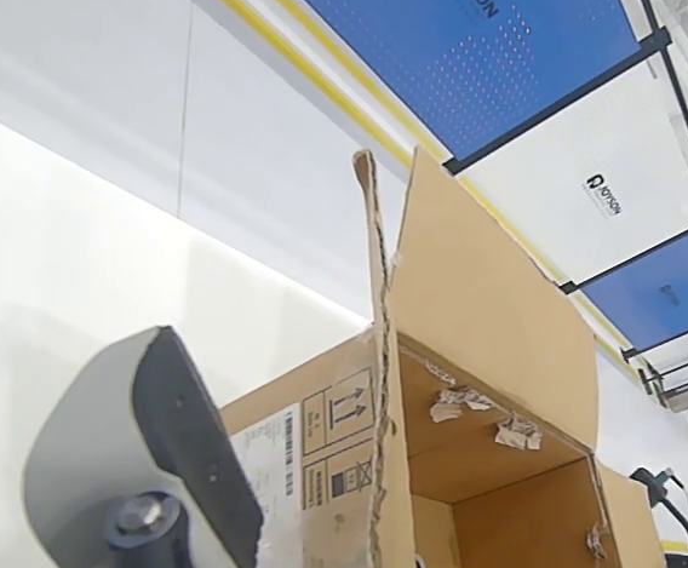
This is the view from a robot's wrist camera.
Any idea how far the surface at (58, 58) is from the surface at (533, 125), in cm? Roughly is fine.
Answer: 185
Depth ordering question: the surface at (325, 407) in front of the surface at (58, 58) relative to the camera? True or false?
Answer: True
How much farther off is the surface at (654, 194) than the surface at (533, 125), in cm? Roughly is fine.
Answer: 40
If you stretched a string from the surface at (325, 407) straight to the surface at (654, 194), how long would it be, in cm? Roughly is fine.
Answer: 315
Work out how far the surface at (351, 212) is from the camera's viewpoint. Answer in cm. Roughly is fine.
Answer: 197
